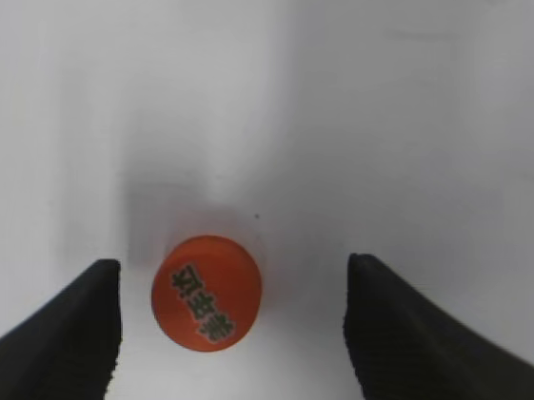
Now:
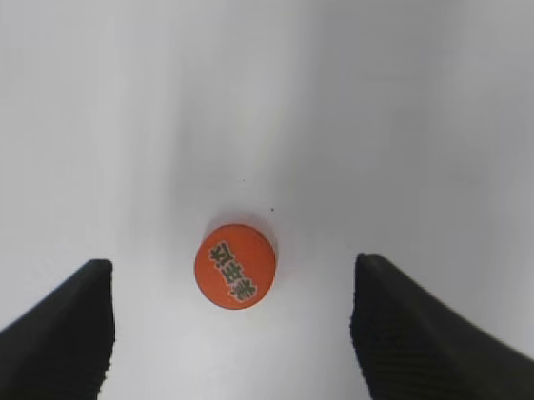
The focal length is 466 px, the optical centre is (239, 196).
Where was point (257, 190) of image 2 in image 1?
[234, 191]
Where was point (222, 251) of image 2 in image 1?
[187, 276]
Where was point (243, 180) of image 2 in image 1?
[214, 178]
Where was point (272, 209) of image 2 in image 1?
[256, 215]
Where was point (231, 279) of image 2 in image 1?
[201, 314]
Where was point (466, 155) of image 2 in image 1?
[524, 138]
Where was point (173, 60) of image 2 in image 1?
[110, 11]
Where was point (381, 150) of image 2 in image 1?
[404, 133]
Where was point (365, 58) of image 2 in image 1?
[381, 1]
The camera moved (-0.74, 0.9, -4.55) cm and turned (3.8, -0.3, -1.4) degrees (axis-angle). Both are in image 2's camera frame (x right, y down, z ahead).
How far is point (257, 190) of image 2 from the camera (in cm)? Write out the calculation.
In image 1: (234, 191)
Lens distortion: small
Corrected for the turn = (234, 191) rotated by (-3.8, 0.3, 1.4) degrees = (236, 222)
Disparity in y = 222 - 190 = 32 px
Pixels from centre = 222 - 196 = 26 px
Depth = (focal length * move down - pixels from centre * move ahead) / disparity = (466 * 0.9 - 26 * (-4.55)) / 32 = (419.4 - (-118.3)) / 32 = 537.7 / 32 = 16.8 cm
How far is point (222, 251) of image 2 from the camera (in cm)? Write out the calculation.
In image 1: (187, 276)
Lens distortion: small
Corrected for the turn = (187, 276) rotated by (-3.8, 0.3, 1.4) degrees = (186, 307)
Disparity in y = 307 - 251 = 56 px
Pixels from centre = 307 - 196 = 111 px
Depth = (focal length * move down - pixels from centre * move ahead) / disparity = (466 * 0.9 - 111 * (-4.55)) / 56 = (419.4 - (-505.05)) / 56 = 924.45 / 56 = 16.5 cm
